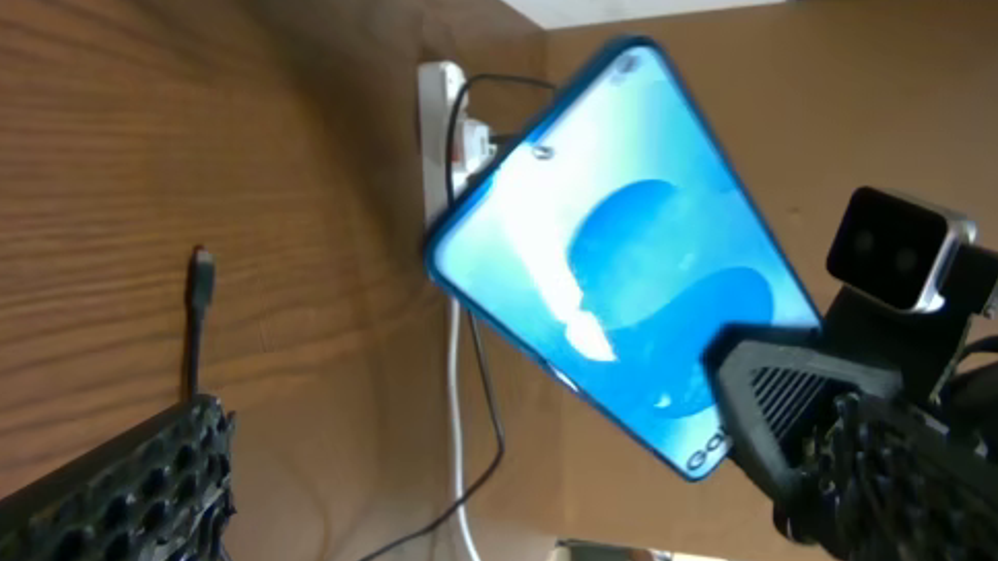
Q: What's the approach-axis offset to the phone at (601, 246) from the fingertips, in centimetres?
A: The phone at (601, 246): 7.5 centimetres.
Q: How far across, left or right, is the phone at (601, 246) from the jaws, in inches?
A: It comes to 0.8 inches to the right.
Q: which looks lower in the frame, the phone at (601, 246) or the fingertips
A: In the frame, the fingertips appear lower than the phone at (601, 246).
